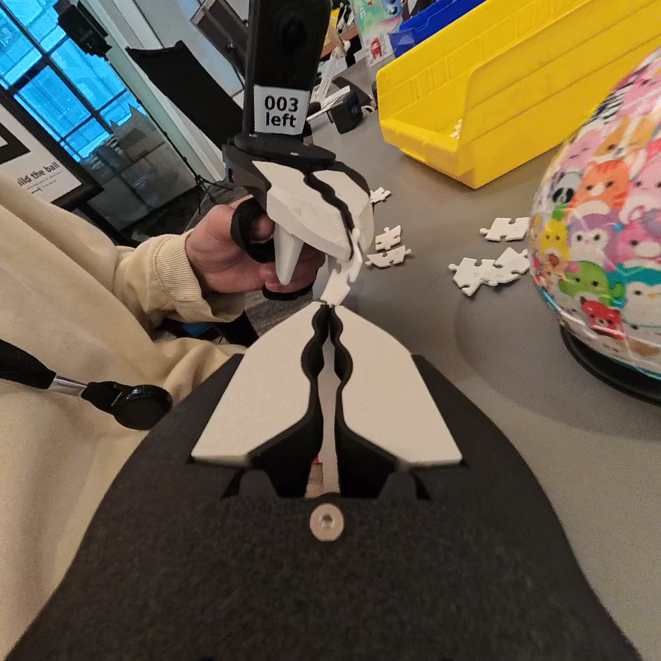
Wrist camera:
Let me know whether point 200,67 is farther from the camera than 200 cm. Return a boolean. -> False
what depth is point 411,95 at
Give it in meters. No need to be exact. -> 0.38 m.
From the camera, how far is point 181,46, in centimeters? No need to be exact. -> 99 cm.
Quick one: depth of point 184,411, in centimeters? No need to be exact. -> 7 cm.
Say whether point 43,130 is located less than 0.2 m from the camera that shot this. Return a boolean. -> False
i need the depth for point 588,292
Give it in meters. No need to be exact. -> 0.10 m.
